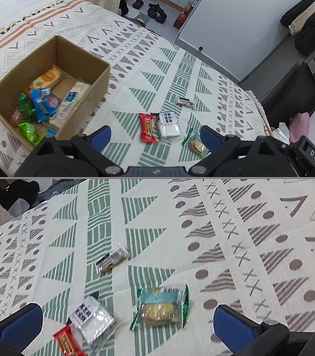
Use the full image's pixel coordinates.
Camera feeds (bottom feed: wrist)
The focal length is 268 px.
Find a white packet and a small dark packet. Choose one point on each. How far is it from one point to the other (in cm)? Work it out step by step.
White packet: pixel (91, 320), depth ≈ 34.9 cm
Small dark packet: pixel (112, 259), depth ≈ 40.9 cm
Difference across the image ≈ 8.3 cm
Depth difference = 40.9 - 34.9 = 6.0 cm
Total distance = √(difference across the image² + depth difference²) = √(8.3² + 6.0²) = 10.2 cm
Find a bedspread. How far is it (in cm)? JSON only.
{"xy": [281, 220], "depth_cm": 32.0}
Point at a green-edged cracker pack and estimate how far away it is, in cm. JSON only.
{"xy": [161, 306], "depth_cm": 31.8}
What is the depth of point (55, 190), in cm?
161.7
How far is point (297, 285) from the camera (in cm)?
26.1
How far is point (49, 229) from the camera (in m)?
0.576
